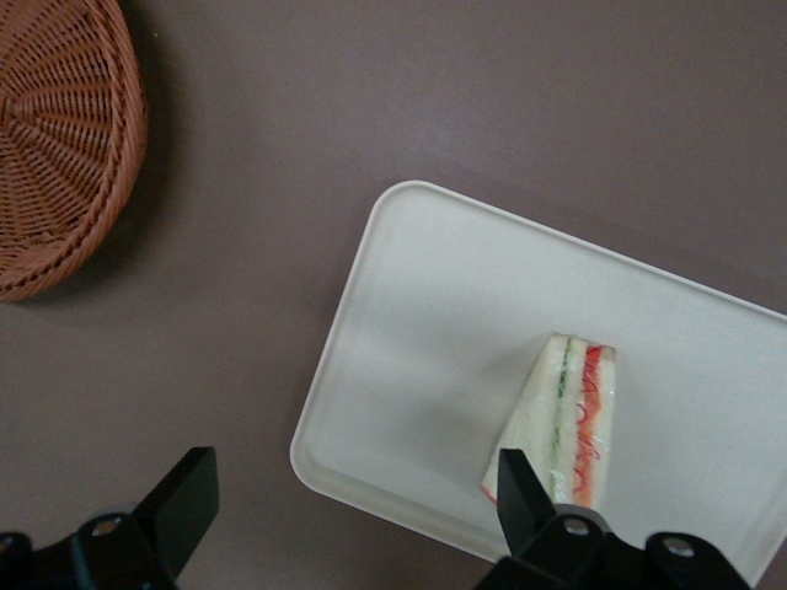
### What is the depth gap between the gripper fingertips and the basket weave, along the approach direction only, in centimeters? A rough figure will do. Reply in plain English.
22 centimetres more.

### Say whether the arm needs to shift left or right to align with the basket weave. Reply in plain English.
I'm going with left.

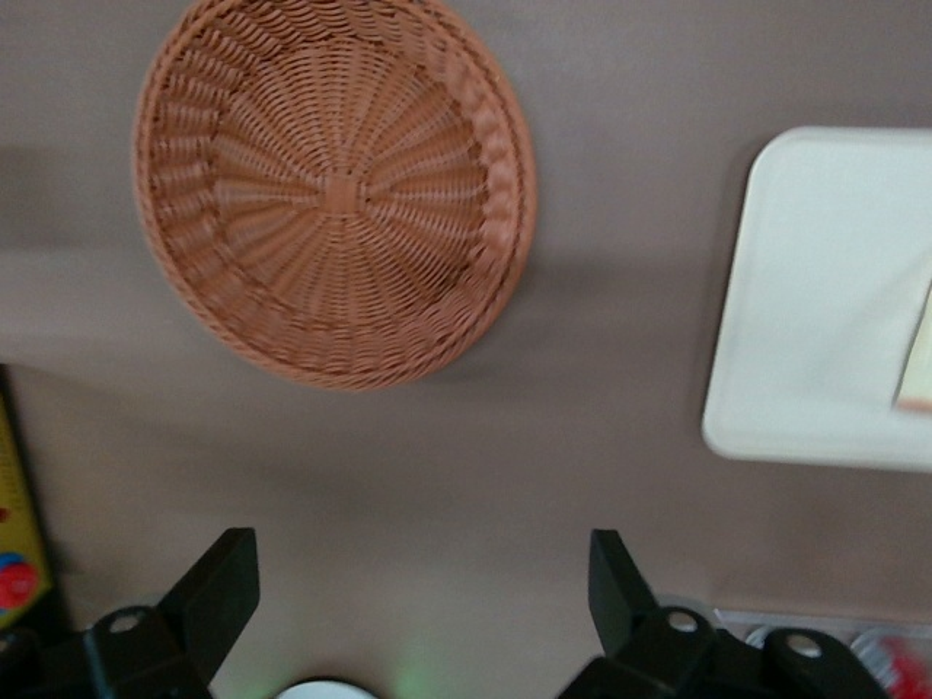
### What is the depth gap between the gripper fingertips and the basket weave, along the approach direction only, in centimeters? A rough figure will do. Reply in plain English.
30 centimetres more.

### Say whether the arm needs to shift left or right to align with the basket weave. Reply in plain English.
I'm going with left.

